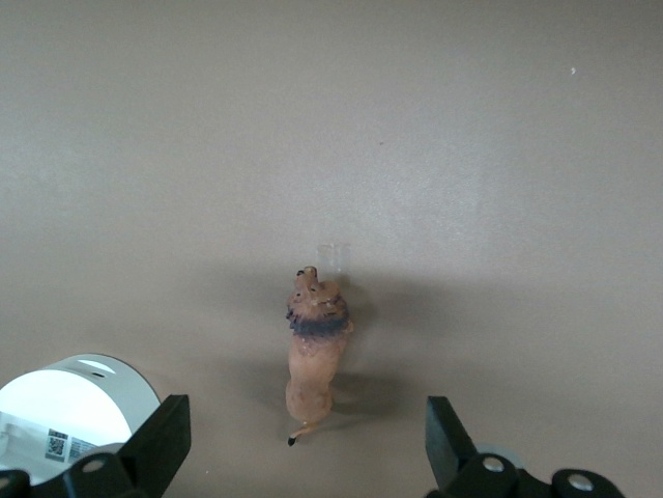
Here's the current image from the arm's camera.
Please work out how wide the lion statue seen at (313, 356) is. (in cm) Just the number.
3.0

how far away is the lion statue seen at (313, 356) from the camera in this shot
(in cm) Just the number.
21.8

